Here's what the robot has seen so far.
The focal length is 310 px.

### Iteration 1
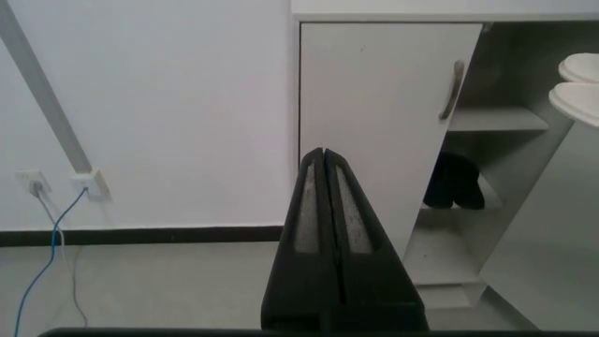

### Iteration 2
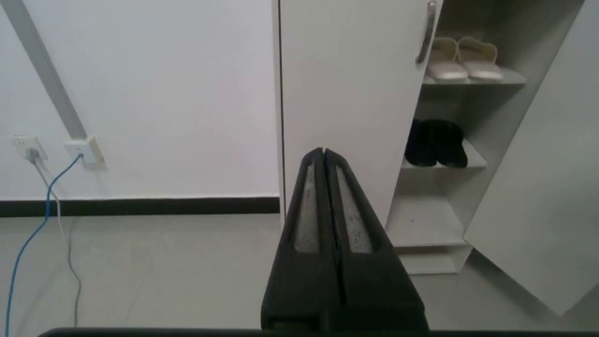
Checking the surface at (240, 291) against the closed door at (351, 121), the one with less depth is the closed door at (351, 121).
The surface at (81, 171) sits 869 mm from the camera.
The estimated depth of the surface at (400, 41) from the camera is 445 mm.
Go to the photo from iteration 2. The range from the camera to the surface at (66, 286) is 803 mm.
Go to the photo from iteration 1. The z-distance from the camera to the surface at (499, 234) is 675 mm.
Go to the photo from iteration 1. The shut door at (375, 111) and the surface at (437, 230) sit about 553 mm from each other.
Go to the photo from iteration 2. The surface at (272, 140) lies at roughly 823 mm from the camera.
